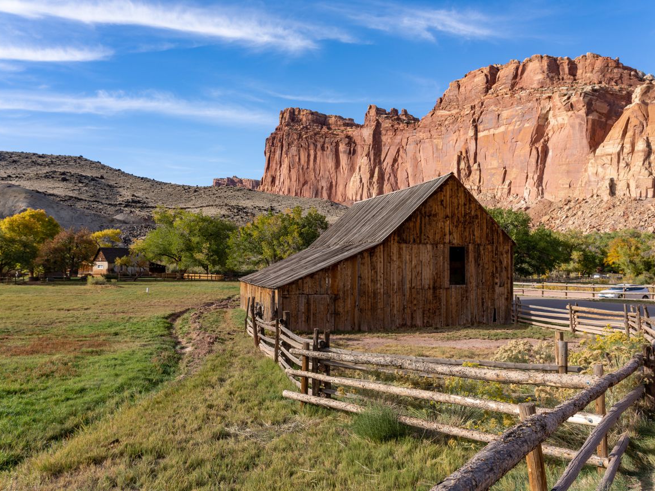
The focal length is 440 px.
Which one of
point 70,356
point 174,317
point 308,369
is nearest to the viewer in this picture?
point 308,369

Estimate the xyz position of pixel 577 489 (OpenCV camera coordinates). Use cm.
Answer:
(255, 249, 445)

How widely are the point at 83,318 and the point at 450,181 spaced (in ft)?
60.9

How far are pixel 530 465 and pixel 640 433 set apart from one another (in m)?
4.22

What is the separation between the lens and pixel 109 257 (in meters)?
69.4

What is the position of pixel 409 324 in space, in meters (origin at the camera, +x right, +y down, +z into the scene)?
(3.54, 3.43, 18.88)

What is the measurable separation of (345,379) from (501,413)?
2460 millimetres

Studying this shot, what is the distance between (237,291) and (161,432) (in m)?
35.3

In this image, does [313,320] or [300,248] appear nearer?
[313,320]

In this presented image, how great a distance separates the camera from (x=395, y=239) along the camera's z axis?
18.8 metres

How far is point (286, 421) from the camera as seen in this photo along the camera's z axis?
290 inches

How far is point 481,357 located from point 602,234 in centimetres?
7749

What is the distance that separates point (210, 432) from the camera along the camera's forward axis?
6.68m

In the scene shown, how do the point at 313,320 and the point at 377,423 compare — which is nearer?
the point at 377,423

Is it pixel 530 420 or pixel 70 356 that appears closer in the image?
pixel 530 420

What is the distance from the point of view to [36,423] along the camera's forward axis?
761cm

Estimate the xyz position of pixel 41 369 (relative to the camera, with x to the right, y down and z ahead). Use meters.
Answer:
(-7.24, 3.15, 11.24)

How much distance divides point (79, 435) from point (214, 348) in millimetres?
6931

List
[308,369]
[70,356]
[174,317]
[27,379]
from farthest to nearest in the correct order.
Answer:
[174,317], [70,356], [27,379], [308,369]

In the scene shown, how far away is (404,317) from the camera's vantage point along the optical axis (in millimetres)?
18886

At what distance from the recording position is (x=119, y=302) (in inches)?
1159

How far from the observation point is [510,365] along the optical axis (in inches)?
294

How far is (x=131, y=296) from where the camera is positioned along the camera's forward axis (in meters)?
34.5
